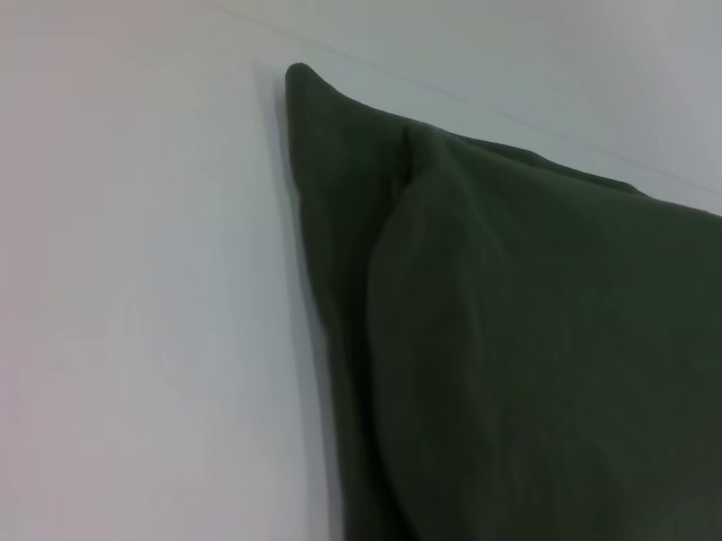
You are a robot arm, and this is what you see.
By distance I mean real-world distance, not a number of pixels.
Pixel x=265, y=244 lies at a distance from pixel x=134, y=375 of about seven centimetres.
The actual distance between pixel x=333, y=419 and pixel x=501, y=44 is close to thirty centimetres.
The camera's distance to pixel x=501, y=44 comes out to forty-two centimetres.
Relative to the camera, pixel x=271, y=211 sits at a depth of twenty-five centimetres.
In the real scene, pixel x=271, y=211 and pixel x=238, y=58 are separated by eight centimetres, point to point.
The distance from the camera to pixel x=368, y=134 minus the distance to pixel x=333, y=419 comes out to eight centimetres.
